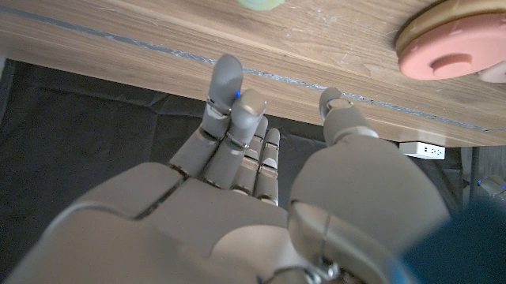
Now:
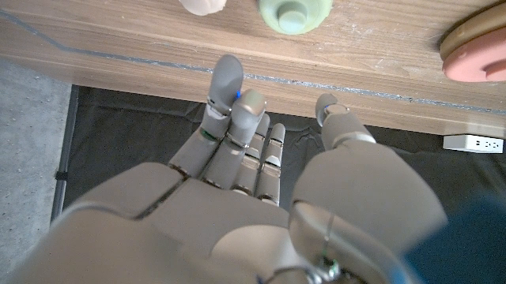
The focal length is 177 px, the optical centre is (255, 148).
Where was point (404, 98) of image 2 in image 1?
[366, 100]
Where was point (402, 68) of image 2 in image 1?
[364, 66]
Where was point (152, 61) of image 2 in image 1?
[106, 34]
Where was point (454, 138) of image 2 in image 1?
[407, 145]
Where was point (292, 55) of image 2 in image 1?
[261, 41]
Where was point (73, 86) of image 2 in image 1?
[8, 60]
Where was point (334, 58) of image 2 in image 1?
[302, 49]
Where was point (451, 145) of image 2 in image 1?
[405, 151]
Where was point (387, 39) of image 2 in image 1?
[350, 30]
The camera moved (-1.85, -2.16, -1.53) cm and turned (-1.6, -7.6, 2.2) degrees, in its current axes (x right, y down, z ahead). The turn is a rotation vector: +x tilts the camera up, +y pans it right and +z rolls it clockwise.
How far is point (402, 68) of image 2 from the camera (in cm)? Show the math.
Match in image 1: (364, 66)
Lens distortion: small, but non-square pixels can throw off triangulation
Estimated depth ≈ 25.4 cm
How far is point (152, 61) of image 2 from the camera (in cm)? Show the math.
Match in image 1: (106, 34)
Lens distortion: small, but non-square pixels can throw off triangulation
Estimated depth ≈ 32.2 cm
